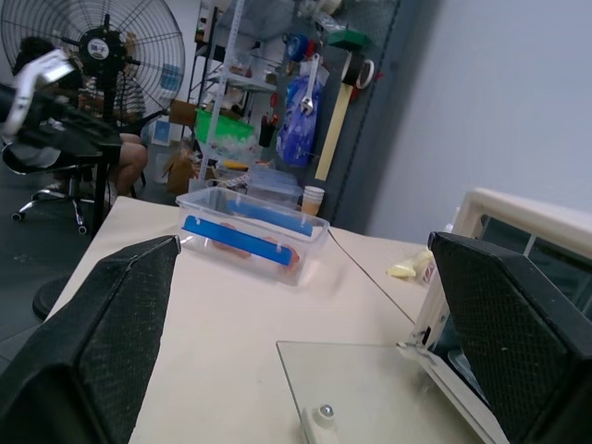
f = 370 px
Prompt: How far away does pixel x=130, y=233 sit from the point where this was shot?
Response: Approx. 49.7cm

Prompt: Need the farther of pixel x=24, y=92 and pixel x=282, y=294 from the camera.
Response: Pixel x=282, y=294

Prompt: Is pixel x=43, y=95 or pixel x=361, y=161 the nearer one?
Response: Pixel x=43, y=95

Prompt: Is pixel x=267, y=390 less than 10cm from the camera? (Y/N)
Response: N

Prompt: Quick sanity check: pixel x=290, y=123 more than 260cm out from the camera? (Y/N)
Response: N

